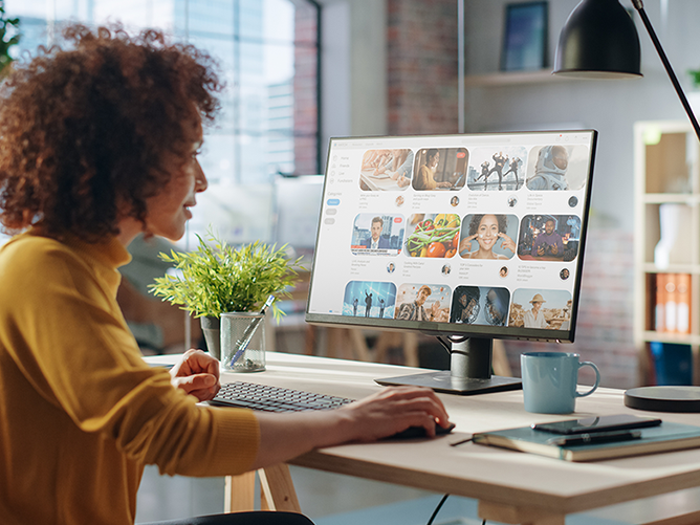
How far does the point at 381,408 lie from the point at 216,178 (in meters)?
4.61

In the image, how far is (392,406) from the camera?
1291 millimetres

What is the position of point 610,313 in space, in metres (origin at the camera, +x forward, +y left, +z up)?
(4.36, -1.12, -0.22)

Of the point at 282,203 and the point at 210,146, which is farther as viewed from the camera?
the point at 210,146

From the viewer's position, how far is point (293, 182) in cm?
464

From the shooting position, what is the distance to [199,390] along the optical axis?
1.57 m

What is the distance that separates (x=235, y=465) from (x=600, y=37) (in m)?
0.98

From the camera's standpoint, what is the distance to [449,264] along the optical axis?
173 centimetres

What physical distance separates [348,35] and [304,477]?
9.23ft

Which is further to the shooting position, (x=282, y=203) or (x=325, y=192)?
(x=282, y=203)

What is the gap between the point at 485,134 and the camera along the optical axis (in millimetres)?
1726

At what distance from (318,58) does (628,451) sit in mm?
5172

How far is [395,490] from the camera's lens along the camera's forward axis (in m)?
4.03

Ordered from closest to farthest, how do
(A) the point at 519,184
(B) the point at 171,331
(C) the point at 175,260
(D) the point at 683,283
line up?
(A) the point at 519,184 < (C) the point at 175,260 < (D) the point at 683,283 < (B) the point at 171,331

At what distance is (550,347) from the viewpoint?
4641 millimetres

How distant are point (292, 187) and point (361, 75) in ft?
5.17

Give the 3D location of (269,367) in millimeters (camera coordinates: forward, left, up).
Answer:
(2022, 156, -205)

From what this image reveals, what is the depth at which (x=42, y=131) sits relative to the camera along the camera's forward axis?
3.98 feet

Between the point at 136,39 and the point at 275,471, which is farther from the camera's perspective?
the point at 275,471

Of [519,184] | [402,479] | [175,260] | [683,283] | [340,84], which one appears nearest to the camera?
[402,479]

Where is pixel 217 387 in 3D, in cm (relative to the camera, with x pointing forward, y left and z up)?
(161, 21, -19)

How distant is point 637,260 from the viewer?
4186 millimetres

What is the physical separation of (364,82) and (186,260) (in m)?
4.15
